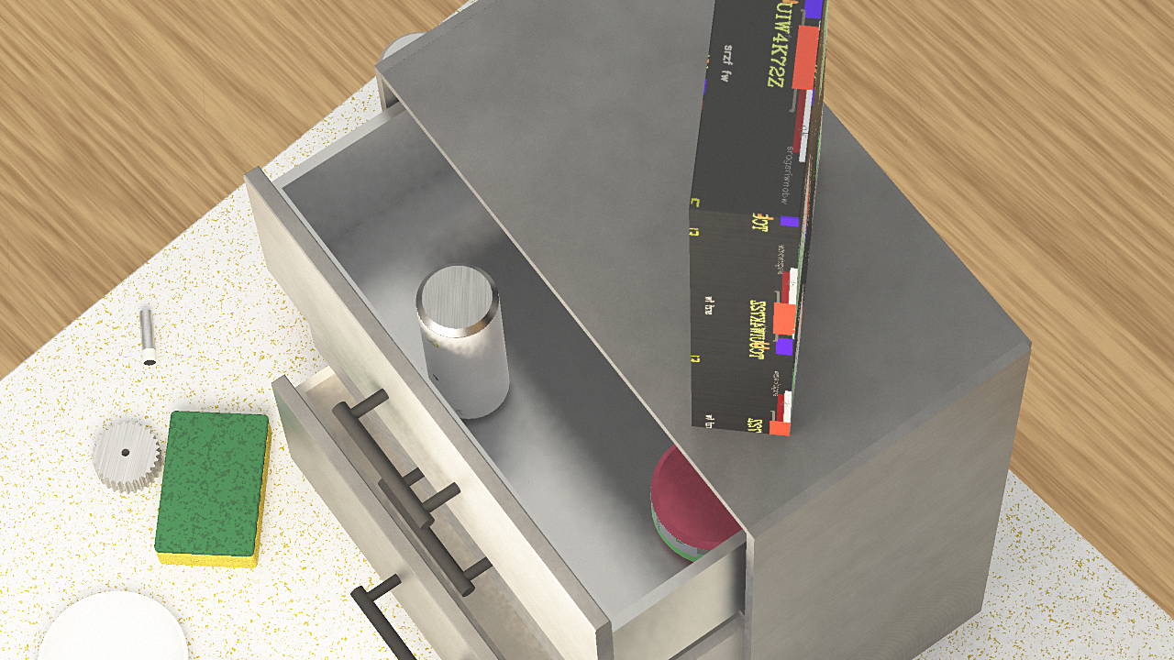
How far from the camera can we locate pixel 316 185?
2.30 metres

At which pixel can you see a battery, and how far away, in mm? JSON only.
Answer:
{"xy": [148, 337], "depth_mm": 2677}

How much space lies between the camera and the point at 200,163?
3.51 m

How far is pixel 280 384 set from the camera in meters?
2.51

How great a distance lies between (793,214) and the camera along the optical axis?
1.88 meters

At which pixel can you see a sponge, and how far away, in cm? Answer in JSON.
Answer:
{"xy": [213, 489], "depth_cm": 259.8}

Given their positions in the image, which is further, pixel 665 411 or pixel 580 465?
pixel 580 465

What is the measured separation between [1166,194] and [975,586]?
3.428 feet

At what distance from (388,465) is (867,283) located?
327mm

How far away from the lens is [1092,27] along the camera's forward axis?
11.618ft

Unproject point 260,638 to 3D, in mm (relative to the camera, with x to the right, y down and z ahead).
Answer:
(-243, 229, 2577)

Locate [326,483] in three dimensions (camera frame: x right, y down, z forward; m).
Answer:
(-0.192, 0.113, 2.553)

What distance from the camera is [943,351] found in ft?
7.10

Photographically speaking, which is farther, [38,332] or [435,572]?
[38,332]

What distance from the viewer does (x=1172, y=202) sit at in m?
3.45

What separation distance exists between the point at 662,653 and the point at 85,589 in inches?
22.40

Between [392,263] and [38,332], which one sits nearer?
[392,263]

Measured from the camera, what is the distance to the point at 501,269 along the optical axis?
2.36m

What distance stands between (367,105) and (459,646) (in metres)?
0.53
